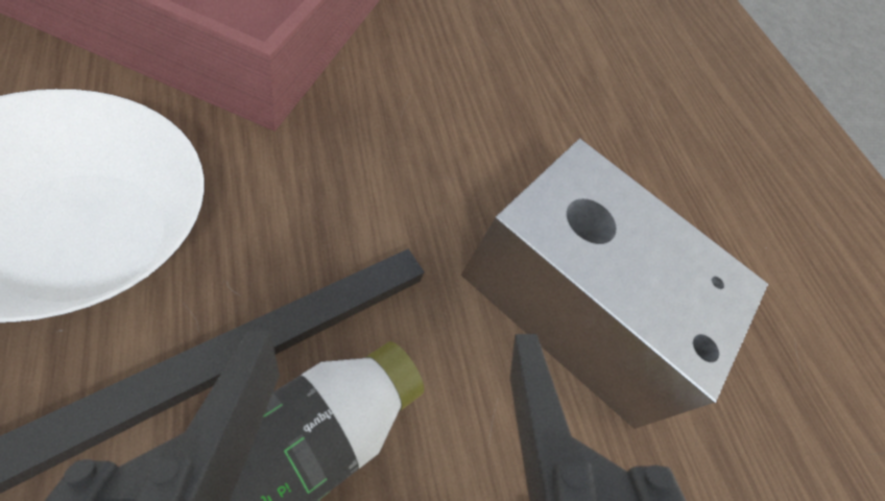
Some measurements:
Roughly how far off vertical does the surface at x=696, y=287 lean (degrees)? 90°.
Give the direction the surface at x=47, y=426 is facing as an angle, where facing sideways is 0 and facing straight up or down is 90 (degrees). 90°.
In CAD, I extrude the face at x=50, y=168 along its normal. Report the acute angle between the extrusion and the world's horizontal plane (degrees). 35°.
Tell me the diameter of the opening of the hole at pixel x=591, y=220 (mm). 29mm.
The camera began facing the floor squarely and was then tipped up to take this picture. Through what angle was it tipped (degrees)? 34°.
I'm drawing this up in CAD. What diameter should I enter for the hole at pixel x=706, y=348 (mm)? 14mm.
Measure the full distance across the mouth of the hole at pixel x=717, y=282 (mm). 8mm.
